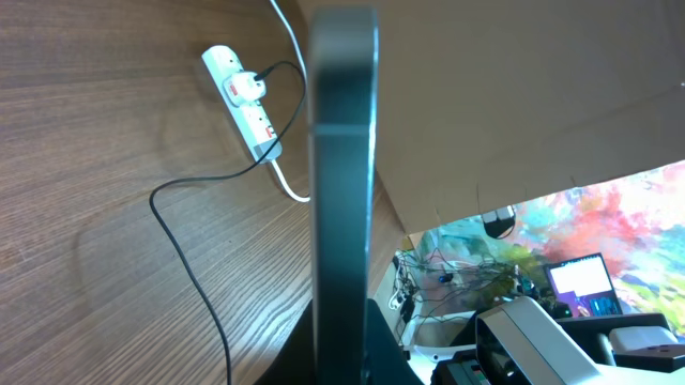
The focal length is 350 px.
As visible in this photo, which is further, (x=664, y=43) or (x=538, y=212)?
(x=538, y=212)

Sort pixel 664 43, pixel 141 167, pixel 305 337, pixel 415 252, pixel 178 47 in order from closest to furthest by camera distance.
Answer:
pixel 305 337 < pixel 141 167 < pixel 178 47 < pixel 664 43 < pixel 415 252

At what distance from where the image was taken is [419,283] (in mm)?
2746

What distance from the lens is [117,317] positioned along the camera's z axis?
362 millimetres

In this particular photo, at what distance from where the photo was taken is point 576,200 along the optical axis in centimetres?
222.2

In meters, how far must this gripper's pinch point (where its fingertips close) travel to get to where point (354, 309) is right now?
0.038

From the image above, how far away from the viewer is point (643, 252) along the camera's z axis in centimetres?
217.7

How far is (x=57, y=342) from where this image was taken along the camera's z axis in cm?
31.8

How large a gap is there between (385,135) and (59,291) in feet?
2.467

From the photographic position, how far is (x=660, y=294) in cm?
223.5

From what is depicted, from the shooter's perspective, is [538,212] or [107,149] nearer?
[107,149]

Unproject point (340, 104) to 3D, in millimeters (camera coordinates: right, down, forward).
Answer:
(0, -13, 51)

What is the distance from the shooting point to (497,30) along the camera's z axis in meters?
0.735

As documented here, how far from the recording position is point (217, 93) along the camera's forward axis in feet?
1.880

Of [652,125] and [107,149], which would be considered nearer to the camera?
[107,149]

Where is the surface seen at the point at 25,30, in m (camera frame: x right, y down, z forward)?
(-0.344, -0.177, 0.372)

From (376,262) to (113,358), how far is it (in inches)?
22.65

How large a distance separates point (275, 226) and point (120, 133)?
26.6 cm

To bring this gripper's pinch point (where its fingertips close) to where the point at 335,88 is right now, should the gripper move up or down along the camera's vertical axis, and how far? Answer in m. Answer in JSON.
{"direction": "up", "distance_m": 0.049}

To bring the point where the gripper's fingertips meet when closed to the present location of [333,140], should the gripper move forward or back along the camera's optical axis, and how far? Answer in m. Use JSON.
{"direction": "back", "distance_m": 0.043}

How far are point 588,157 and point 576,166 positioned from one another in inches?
1.13

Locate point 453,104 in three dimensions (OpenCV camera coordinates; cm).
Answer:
(26.4, -21.4, 82.8)

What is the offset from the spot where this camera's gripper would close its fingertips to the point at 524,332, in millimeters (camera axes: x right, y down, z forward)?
(71, 19, 36)

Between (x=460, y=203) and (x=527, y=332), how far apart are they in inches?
32.69

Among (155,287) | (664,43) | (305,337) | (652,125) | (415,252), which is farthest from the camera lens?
(415,252)

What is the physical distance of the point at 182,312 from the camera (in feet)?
1.378

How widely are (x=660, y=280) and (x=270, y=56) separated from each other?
2.778 meters
